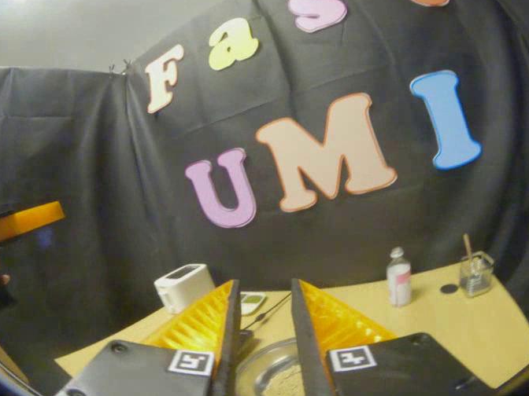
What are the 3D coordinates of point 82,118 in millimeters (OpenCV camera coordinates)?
(-815, -385, 860)

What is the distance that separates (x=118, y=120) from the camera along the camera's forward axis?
103.8 centimetres

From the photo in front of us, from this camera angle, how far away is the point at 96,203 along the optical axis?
0.889 meters

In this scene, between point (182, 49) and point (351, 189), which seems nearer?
point (351, 189)

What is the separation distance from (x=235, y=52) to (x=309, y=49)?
0.902 feet

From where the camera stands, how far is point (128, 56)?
1.189m

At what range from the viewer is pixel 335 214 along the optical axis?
0.751 metres

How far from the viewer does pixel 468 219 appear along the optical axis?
1.898 feet

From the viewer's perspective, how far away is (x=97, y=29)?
3.916 feet

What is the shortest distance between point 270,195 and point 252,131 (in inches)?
9.80

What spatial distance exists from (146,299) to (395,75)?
4.450ft

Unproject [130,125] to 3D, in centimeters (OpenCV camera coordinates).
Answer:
(-65.9, -39.3, 106.5)

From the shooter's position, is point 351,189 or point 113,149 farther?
point 113,149

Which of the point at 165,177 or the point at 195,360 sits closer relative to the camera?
the point at 195,360

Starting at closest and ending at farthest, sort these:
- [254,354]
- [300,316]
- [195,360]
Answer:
[195,360], [300,316], [254,354]

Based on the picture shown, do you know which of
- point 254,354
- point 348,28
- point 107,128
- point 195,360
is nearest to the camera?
point 195,360

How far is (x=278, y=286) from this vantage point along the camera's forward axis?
897 millimetres

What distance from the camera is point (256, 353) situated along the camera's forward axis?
46.2 centimetres

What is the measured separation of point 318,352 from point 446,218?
0.743 meters

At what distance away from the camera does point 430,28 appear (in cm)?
48.4

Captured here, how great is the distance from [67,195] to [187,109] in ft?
2.078

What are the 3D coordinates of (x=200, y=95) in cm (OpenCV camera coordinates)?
(-24.5, -43.9, 86.4)

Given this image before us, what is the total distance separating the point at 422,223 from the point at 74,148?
4.318 feet
